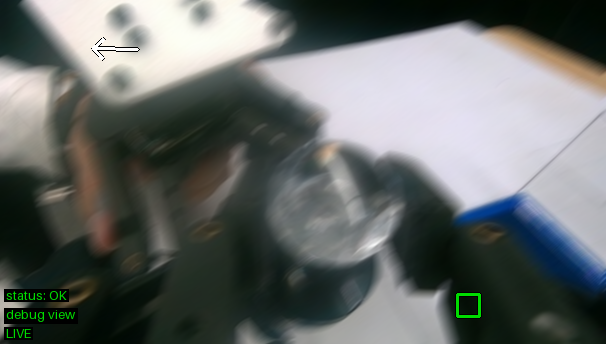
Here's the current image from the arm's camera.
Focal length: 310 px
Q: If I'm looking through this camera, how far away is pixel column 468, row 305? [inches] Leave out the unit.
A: 2.6
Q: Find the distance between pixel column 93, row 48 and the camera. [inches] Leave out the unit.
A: 3.3
